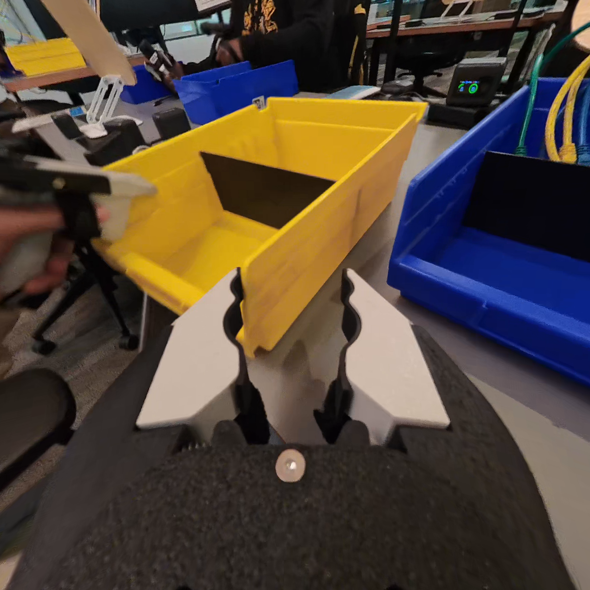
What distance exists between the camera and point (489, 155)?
0.724 feet

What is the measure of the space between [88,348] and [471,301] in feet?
4.444

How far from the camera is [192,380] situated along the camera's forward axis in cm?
7.2

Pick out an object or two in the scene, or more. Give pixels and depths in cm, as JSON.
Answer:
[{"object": "blue bin", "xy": [478, 287], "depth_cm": 15.8}]

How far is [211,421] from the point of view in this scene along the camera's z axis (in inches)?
2.60

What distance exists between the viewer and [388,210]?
1.029 feet

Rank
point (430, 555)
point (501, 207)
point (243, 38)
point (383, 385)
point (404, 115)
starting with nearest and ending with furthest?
point (430, 555) < point (383, 385) < point (501, 207) < point (404, 115) < point (243, 38)

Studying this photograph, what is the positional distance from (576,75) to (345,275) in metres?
0.318

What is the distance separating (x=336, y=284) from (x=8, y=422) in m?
0.257

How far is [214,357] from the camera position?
79 mm

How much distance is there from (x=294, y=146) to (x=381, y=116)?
0.130 metres

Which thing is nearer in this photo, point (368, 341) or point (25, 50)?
point (368, 341)

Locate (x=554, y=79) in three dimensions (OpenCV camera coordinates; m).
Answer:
(0.270, -0.224, 0.258)

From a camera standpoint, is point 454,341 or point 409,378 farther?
point 454,341

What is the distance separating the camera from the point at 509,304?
14.7cm

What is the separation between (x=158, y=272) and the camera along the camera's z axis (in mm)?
204

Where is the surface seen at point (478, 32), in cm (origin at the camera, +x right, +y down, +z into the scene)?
(122.3, -174.7, 164.9)

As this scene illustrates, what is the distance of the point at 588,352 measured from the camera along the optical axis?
128 mm
